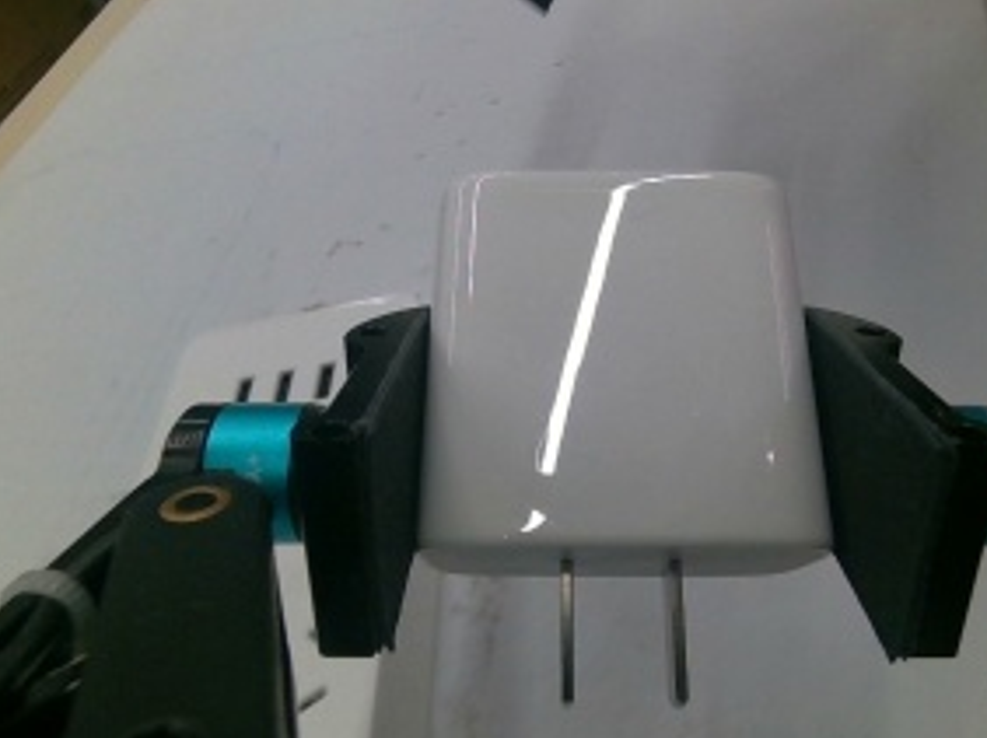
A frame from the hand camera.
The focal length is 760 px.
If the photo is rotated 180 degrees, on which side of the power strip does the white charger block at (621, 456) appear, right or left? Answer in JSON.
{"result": "left"}
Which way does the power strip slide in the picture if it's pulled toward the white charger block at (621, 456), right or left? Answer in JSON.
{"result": "right"}
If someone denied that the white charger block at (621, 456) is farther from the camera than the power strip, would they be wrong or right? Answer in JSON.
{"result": "right"}
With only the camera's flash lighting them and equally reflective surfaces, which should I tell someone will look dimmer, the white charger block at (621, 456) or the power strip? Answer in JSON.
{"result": "the power strip"}
